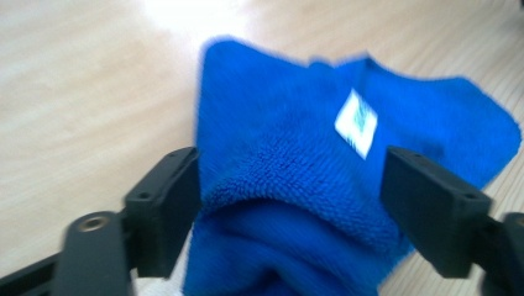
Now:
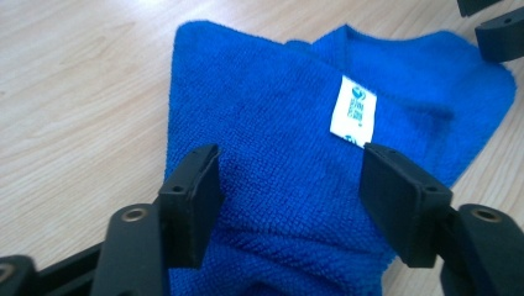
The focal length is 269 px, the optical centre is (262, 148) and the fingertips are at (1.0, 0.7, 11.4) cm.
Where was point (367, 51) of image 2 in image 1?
[384, 83]
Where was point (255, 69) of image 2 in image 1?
[274, 83]
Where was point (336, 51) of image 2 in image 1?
[353, 75]
